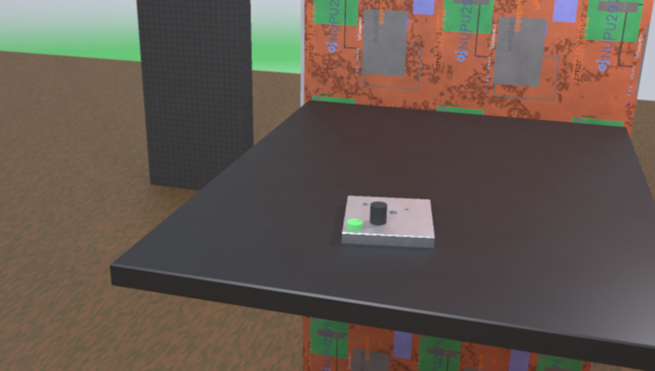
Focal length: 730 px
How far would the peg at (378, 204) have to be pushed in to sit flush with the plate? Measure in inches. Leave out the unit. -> 1.0
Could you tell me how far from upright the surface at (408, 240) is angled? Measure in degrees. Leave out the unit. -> 1
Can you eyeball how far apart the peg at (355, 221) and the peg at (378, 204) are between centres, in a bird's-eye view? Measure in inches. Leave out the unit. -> 1.4
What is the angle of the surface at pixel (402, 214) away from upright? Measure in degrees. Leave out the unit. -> 89
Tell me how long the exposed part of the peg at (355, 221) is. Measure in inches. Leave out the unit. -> 0.3
